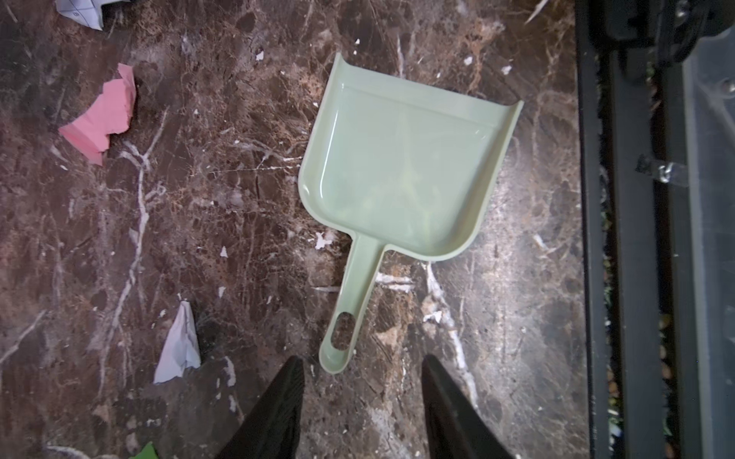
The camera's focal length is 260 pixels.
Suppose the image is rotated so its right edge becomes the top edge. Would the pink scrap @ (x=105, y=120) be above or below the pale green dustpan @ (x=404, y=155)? below
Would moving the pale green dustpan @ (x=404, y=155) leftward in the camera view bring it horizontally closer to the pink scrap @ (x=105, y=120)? yes
